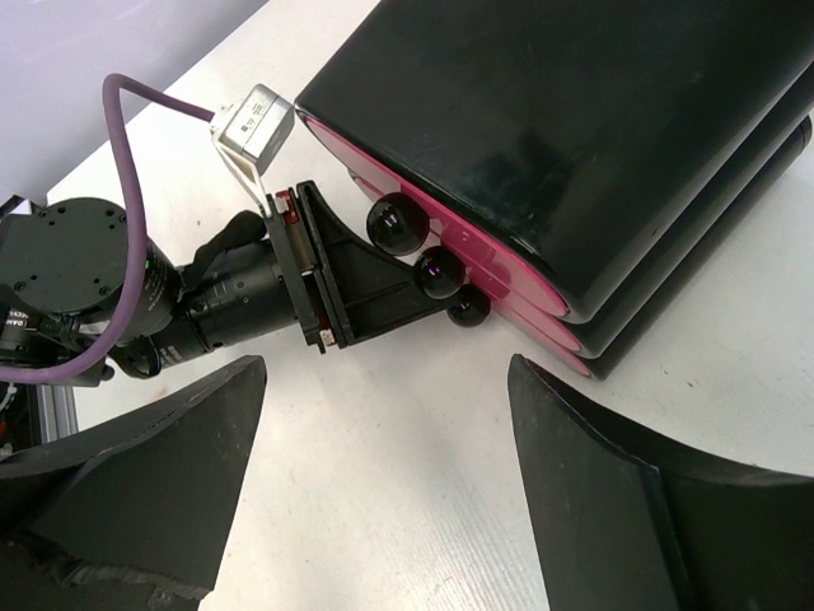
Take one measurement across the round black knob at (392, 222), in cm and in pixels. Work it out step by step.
Real span ≈ 2.9 cm
Edge pixels: (374, 203), (418, 248)
Span in pixels = √((418 - 374)² + (248 - 203)²) = 63 px
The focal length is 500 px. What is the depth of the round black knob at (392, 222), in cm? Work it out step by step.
Depth = focal length × real span / span in pixels = 500 × 2.9 / 63 = 23.0 cm
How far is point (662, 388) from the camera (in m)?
0.309
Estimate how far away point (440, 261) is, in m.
0.279
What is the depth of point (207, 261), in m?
0.293
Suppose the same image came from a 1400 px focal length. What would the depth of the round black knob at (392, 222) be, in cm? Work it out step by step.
Depth = focal length × real span / span in pixels = 1400 × 2.9 / 63 = 64.4 cm
